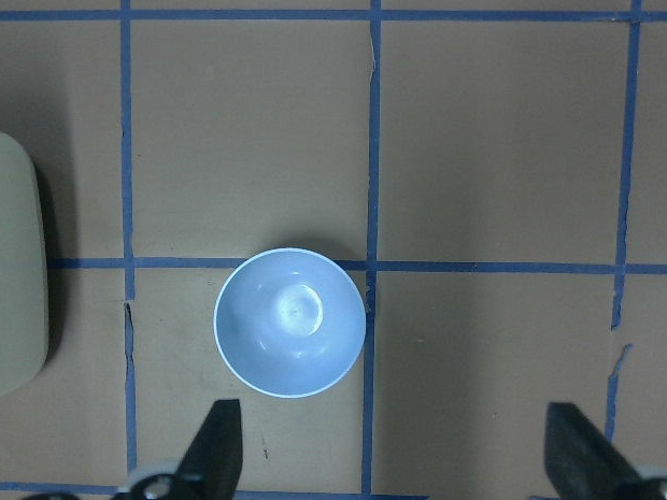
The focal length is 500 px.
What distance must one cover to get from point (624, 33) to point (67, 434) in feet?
2.212

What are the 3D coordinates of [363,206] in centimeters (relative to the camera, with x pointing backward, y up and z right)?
(-48.5, 4.2, 2.9)

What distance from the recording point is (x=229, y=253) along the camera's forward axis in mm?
494

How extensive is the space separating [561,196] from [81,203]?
46.7cm

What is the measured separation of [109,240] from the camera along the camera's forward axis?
0.496 m

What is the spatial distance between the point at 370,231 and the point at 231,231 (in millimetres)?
137

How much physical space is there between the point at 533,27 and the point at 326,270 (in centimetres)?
29.8

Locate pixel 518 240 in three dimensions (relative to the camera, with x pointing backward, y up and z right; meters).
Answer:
(-0.481, 0.009, 0.178)

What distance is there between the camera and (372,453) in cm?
50.3

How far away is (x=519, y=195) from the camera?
478 millimetres

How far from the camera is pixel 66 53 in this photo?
48.3cm

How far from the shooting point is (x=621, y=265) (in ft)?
1.572

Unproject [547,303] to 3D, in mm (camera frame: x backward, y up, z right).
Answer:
(-485, -52, 208)

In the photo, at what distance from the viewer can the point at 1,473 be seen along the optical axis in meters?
0.520

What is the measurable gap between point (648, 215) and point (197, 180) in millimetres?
435

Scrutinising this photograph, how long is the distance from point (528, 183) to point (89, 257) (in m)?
0.436

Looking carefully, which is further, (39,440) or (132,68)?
(39,440)

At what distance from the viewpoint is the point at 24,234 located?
1.483 ft

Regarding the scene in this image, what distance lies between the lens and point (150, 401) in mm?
508

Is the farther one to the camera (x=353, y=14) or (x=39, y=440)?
(x=39, y=440)

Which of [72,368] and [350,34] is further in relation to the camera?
[72,368]
